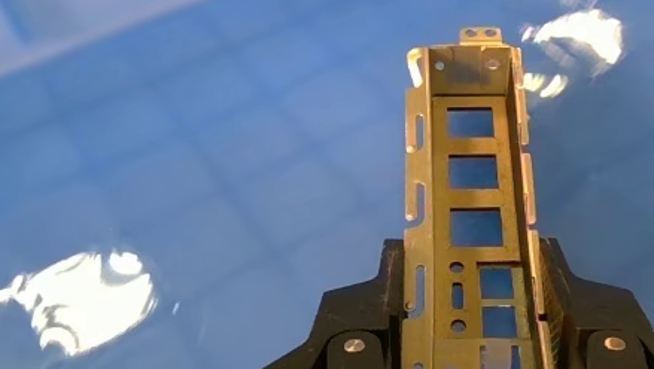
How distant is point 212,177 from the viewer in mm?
222

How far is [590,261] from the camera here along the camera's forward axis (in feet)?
0.594

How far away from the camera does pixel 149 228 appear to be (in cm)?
21.2

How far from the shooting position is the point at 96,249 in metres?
0.210

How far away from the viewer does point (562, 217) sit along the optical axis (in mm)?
192

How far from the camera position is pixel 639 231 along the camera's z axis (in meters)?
0.185

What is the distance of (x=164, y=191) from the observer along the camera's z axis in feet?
0.726

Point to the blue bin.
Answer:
(69, 304)
